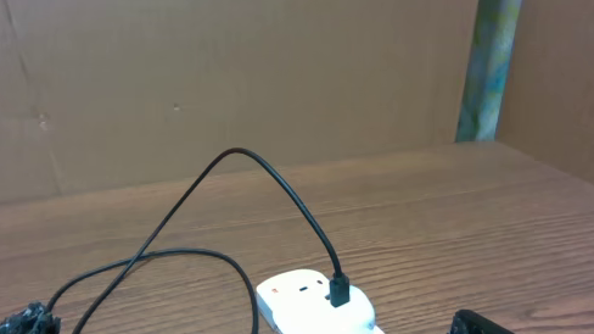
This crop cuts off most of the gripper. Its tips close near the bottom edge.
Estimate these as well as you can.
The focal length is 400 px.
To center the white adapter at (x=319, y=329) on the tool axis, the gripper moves 4 centimeters right and 13 centimeters down.
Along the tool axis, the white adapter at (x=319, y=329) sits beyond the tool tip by 13 centimeters.
